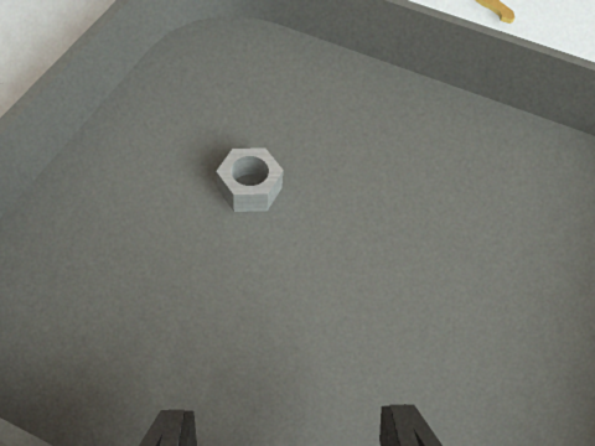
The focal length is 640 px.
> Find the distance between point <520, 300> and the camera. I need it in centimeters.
17.1 centimeters.
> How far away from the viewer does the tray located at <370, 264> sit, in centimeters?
17.4 centimeters.
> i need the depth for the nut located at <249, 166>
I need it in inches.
7.3 inches.
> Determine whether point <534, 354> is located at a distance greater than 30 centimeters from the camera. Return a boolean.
False
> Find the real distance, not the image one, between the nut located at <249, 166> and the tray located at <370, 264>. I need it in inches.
1.7 inches.
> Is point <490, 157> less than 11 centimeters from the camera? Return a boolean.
False
